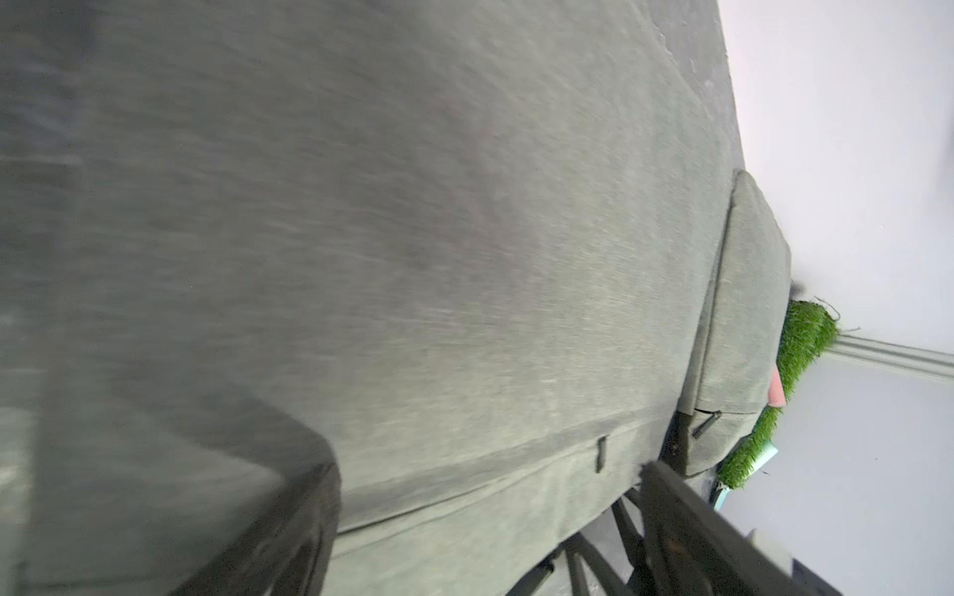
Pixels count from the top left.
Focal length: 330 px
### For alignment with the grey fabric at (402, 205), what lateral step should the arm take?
left 2.4 cm

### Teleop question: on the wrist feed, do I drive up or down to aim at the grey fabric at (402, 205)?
up

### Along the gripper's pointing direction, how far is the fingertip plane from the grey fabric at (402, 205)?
3.8 cm

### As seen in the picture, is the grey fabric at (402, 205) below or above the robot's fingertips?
above

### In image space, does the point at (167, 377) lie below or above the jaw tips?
above

